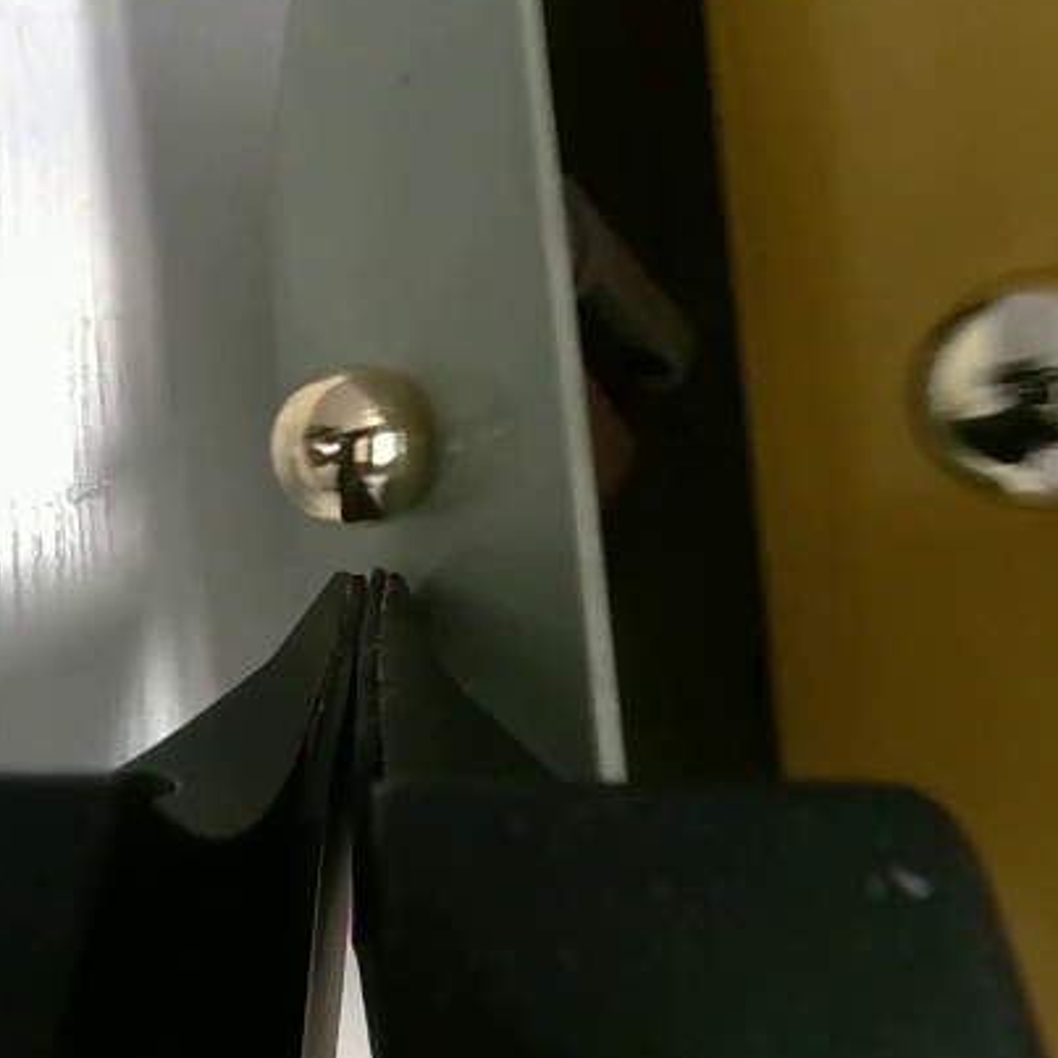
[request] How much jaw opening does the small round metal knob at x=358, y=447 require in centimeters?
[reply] Approximately 2.3 centimeters.
